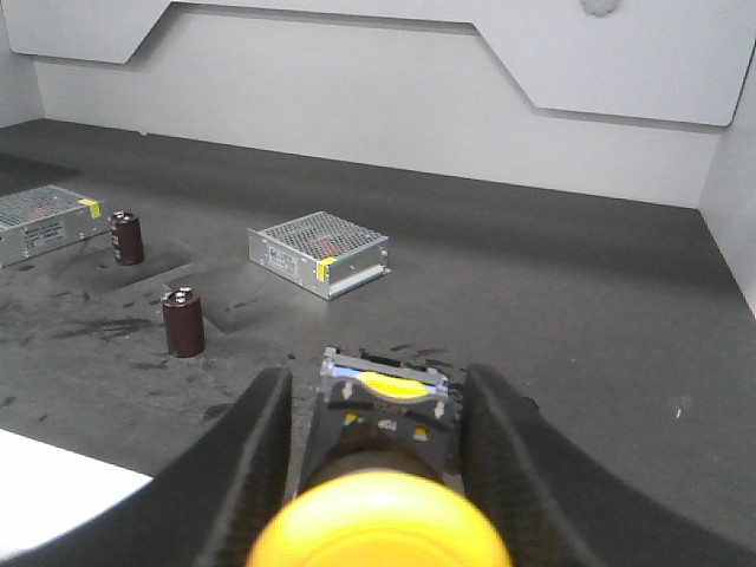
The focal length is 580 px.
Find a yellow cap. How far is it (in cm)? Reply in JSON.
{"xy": [376, 519], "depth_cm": 6.9}
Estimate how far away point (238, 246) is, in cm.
69.2
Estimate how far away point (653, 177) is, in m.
0.891
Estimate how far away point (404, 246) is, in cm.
71.6
